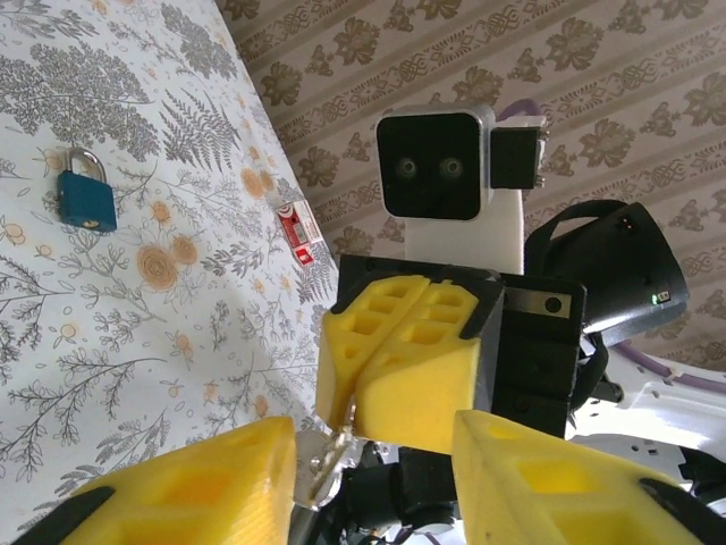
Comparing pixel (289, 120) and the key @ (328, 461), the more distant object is pixel (289, 120).
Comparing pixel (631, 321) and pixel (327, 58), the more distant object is pixel (327, 58).
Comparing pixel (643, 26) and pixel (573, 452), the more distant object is pixel (643, 26).
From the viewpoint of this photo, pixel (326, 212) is 74.2 centimetres away.
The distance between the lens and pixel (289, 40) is 67.9 centimetres.
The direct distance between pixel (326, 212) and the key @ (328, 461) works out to 65.4 centimetres.
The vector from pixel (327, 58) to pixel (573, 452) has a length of 70.7 centimetres.
